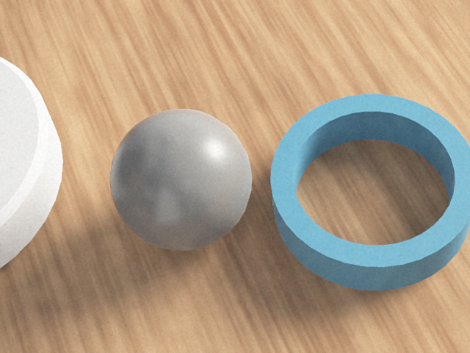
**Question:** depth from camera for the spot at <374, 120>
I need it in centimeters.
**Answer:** 44.8 centimetres.

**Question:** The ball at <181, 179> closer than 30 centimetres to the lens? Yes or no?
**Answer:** No.

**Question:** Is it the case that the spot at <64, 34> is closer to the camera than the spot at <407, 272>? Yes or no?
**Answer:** No.

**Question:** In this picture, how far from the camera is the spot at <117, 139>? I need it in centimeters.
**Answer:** 47.6 centimetres.

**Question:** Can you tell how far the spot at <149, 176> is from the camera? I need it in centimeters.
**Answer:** 38.7 centimetres.

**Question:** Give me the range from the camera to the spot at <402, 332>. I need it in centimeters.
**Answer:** 40.2 centimetres.

